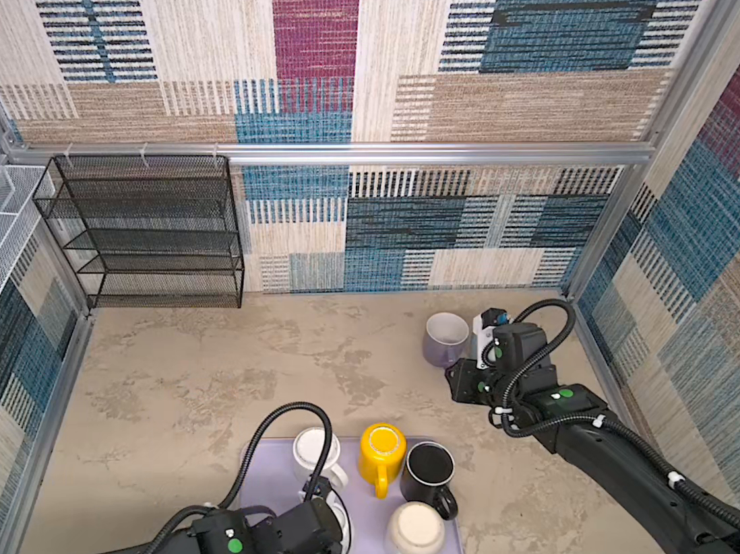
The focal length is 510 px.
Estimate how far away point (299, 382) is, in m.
1.083
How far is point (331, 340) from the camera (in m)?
1.151
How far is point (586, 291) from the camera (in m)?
1.224
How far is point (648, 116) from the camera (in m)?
0.940
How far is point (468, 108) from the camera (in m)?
0.924
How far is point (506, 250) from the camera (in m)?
1.190
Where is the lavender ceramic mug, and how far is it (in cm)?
(446, 334), 110.6 cm
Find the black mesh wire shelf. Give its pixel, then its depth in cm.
(137, 231), 112.6 cm
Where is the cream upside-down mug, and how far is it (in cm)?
(416, 530), 78.8 cm
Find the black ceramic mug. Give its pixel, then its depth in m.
(429, 466), 0.848 m
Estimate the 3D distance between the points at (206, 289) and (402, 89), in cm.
63.2
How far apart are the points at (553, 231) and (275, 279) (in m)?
0.643
